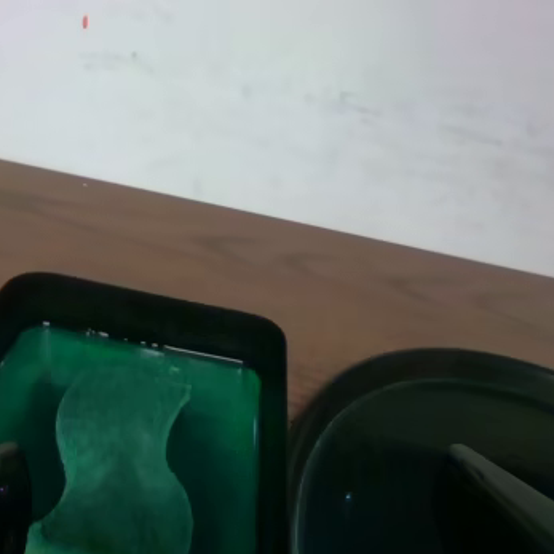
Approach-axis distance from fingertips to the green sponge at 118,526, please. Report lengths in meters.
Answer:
0.09 m forward.
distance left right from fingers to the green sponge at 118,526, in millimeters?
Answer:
Approximately 50 mm to the left.
